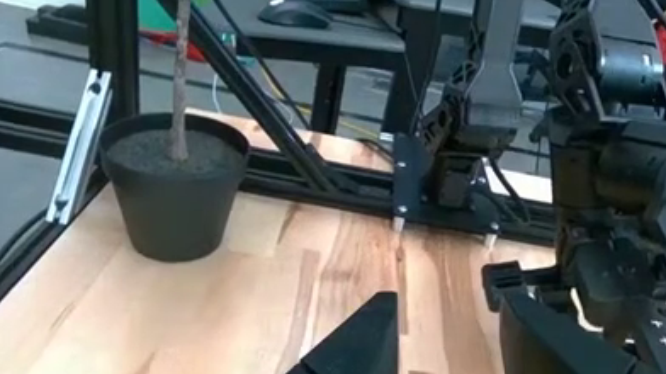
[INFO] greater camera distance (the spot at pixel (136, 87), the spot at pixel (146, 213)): The spot at pixel (136, 87)
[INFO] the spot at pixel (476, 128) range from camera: 0.550 metres
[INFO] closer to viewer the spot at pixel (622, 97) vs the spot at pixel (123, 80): The spot at pixel (622, 97)
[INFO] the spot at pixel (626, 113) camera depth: 0.365 metres
